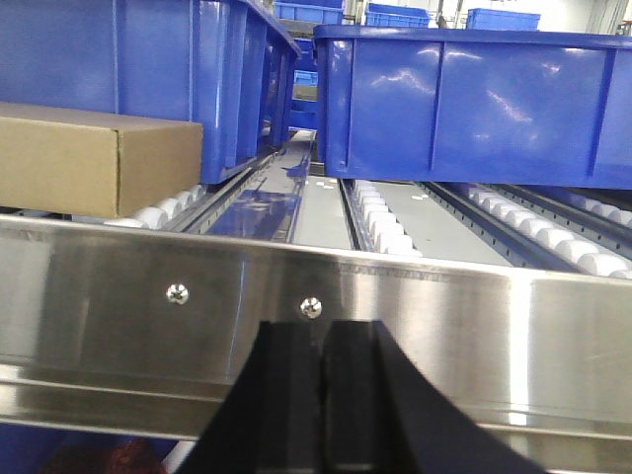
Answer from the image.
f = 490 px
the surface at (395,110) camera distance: 22.7 inches
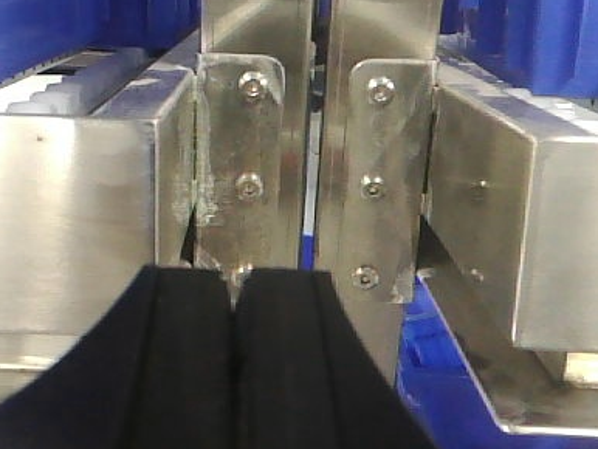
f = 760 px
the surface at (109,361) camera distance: 3.4 inches
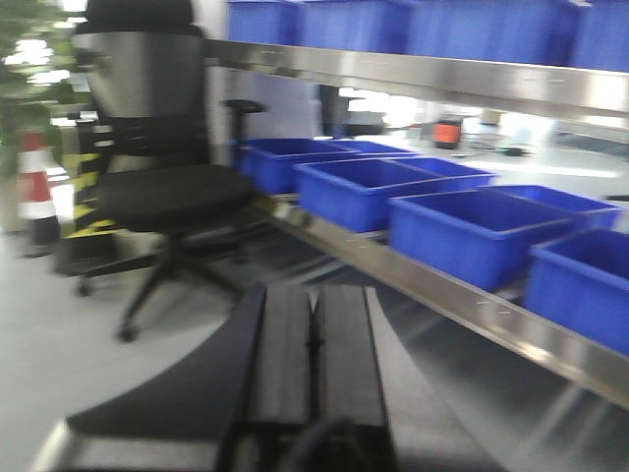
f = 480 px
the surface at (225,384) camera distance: 3.0 inches
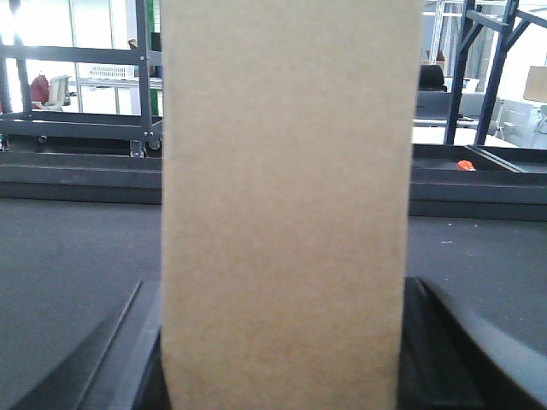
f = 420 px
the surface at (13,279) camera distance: 25.8 inches
